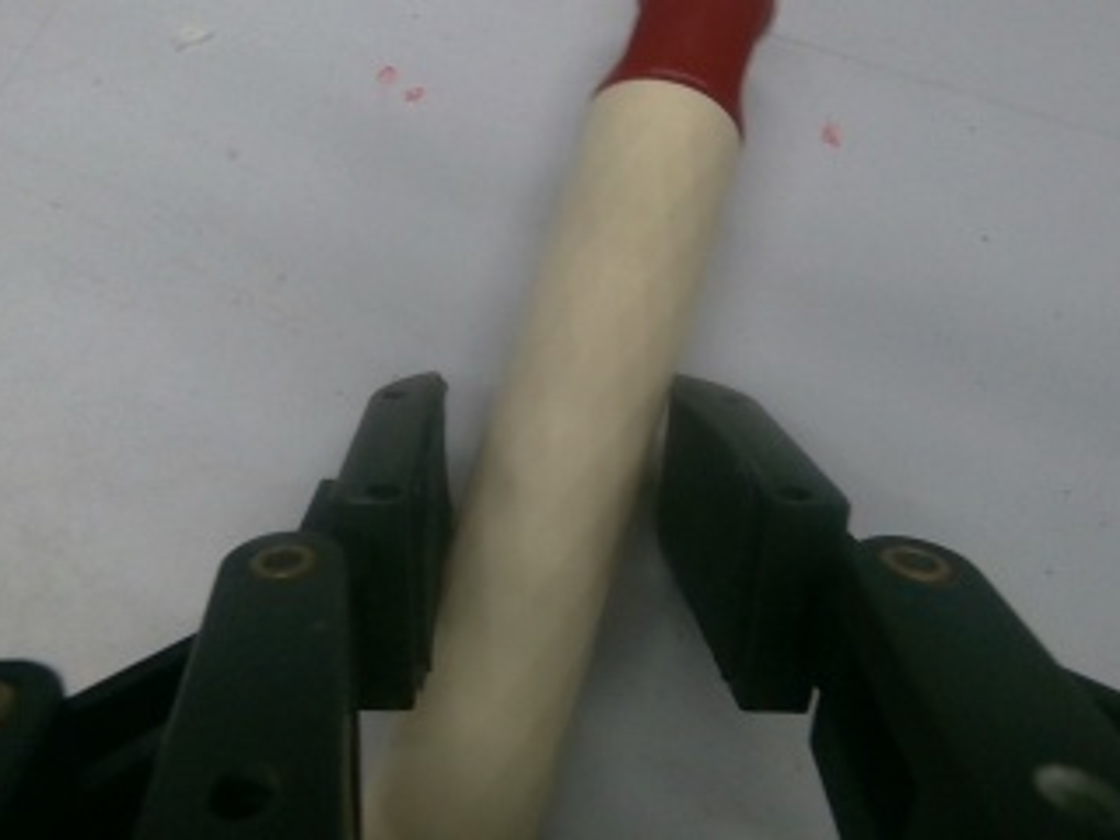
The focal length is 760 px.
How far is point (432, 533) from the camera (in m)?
0.08
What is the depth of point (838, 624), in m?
0.07
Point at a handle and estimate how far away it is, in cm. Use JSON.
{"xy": [579, 435], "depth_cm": 8.7}
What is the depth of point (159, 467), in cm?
11.2
